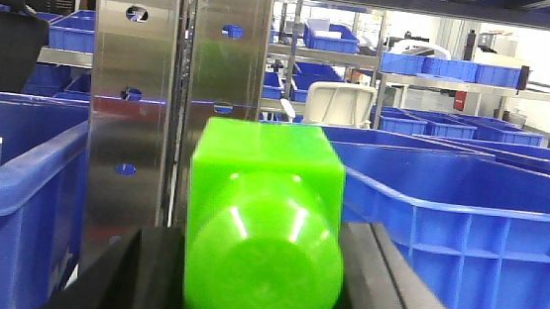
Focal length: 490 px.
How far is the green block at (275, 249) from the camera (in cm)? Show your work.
Actual size ≈ 2.7 cm
Edges: (185, 247), (340, 252)
Size in the image = √((340 - 185)² + (252 - 247)²) = 155 px
Distance = focal length × actual size / size in the image = 490 × 2.7 / 155 = 8.5 cm
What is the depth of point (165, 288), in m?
0.093
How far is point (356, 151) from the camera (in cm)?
71.3
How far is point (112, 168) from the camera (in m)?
0.301
